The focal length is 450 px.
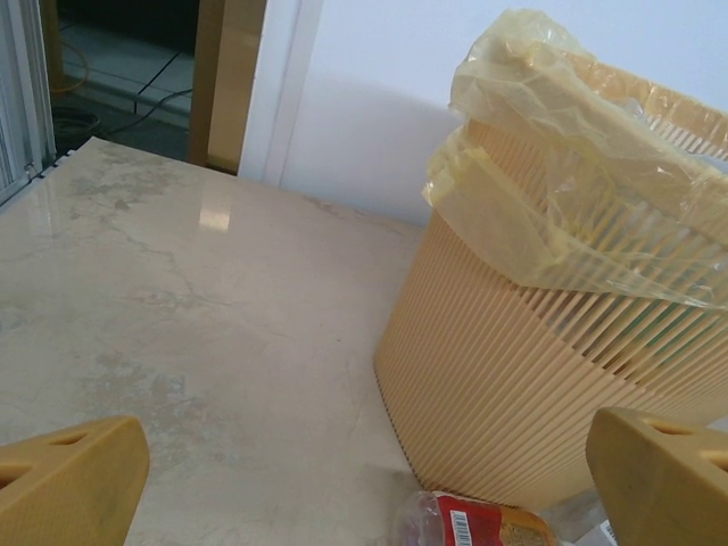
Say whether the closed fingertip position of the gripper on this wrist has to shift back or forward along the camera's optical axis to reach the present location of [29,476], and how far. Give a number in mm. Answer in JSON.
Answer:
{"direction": "back", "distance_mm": 25}

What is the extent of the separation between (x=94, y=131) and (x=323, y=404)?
203.5cm

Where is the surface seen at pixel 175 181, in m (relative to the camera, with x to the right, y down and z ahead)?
(-0.238, -0.115, 0.573)

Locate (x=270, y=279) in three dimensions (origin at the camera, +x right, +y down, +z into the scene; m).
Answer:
(-0.099, 0.010, 0.491)

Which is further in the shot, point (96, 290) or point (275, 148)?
point (275, 148)

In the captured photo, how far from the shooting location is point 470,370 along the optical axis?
292 mm

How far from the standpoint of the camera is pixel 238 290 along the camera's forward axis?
462 mm

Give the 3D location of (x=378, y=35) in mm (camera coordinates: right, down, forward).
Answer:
(23, -286, 538)

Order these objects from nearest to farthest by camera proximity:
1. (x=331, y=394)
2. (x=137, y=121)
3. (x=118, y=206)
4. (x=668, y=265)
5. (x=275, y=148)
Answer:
(x=668, y=265) → (x=331, y=394) → (x=118, y=206) → (x=275, y=148) → (x=137, y=121)

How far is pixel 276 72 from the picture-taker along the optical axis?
56.7cm

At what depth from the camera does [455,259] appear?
29.7 cm

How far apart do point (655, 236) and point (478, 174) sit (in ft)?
0.337

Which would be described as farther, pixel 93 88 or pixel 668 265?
pixel 93 88

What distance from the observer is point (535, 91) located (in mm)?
206

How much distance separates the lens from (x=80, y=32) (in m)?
2.538

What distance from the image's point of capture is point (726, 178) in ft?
0.527

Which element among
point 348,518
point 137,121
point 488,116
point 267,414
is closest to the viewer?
point 488,116

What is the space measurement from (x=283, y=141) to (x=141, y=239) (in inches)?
9.75

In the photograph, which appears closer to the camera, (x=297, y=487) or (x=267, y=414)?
(x=297, y=487)

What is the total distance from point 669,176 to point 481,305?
0.129 m

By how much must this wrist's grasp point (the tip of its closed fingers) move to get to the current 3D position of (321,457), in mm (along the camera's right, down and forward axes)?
(-31, 116, 260)

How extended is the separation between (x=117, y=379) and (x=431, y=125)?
0.481 meters

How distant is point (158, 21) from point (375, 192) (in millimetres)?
2600

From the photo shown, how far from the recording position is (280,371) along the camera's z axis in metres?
0.403

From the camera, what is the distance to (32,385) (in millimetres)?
326

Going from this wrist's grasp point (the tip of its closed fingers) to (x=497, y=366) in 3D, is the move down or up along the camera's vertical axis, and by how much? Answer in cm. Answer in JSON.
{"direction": "down", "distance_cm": 2.4}

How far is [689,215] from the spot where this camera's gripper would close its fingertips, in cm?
15.4
